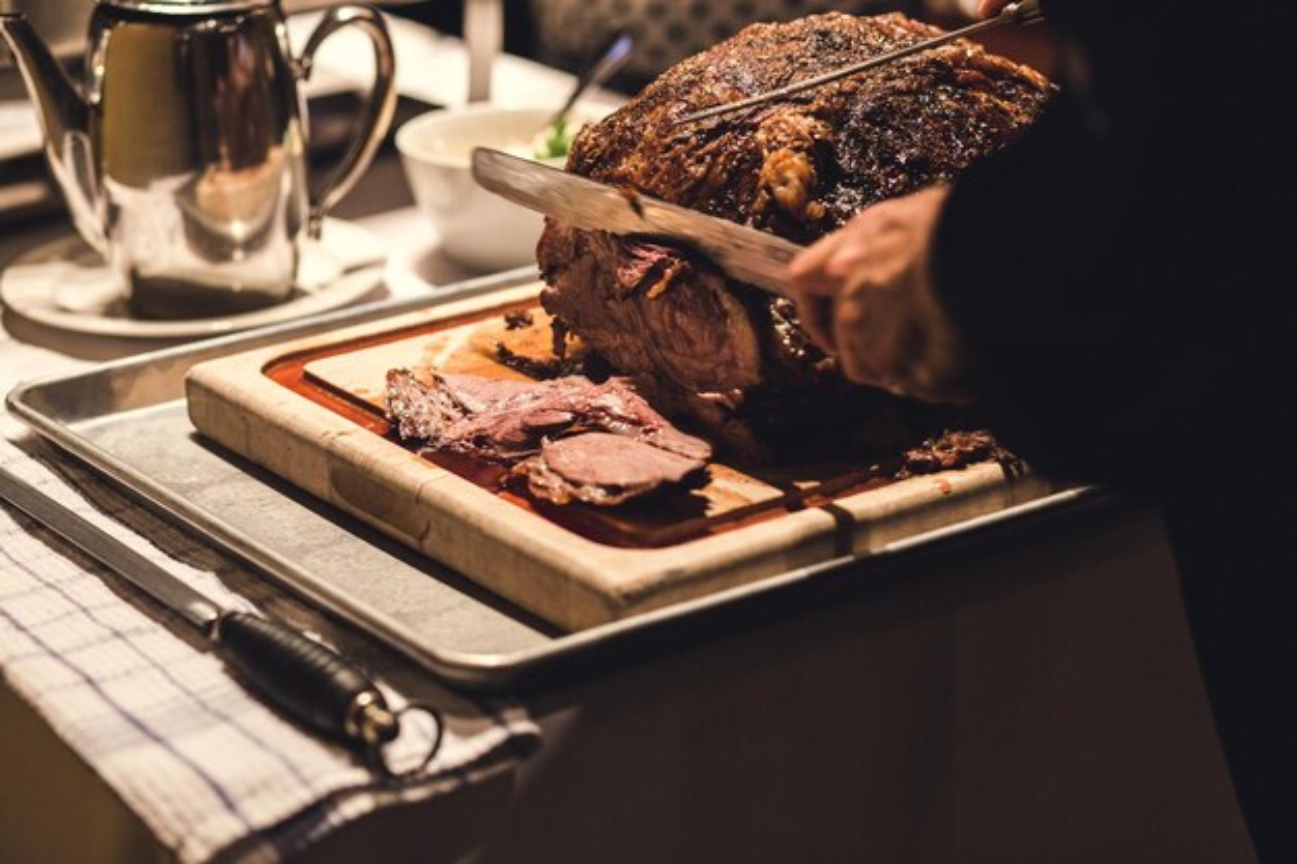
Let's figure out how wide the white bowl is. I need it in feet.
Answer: approx. 0.4 feet
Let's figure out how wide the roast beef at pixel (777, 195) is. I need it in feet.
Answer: approx. 0.8 feet
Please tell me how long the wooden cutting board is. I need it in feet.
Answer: approx. 1.3 feet
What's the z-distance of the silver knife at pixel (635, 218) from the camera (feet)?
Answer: approx. 4.4 feet
